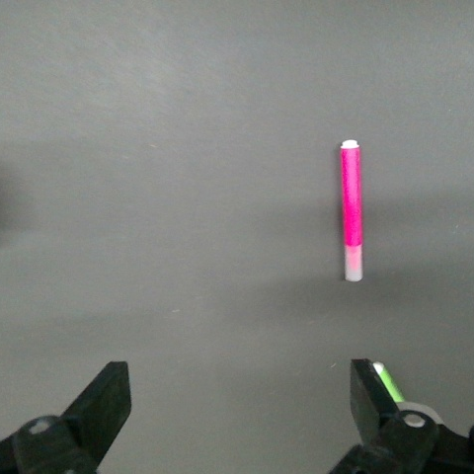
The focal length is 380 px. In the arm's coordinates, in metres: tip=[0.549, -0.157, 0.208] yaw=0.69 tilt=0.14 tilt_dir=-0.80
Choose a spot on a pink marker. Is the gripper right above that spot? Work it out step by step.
Pink marker: pixel (352, 210)
Spot straight below the gripper: (252, 255)
Error right in the picture ≈ 0.092 m
Error up in the picture ≈ 0.043 m
Picture right, in the arm's axes = (cos(yaw), sin(yaw)) = (cos(0.69), sin(0.69)) = (0.771, 0.637)
Picture up, in the arm's axes = (-sin(yaw), cos(yaw)) = (-0.637, 0.771)
Move = error right × picture right + error up × picture up = 0.092 × (0.771, 0.637) + 0.043 × (-0.637, 0.771) = (0.044, 0.092) m
Target = tip + move = (0.549, -0.157) + (0.044, 0.092) = (0.593, -0.065) m
Length of the move = √(0.044² + 0.092²) = 0.102 m
Lined up (within 0.02 m)? 0.102 ≥ 0.02, so no
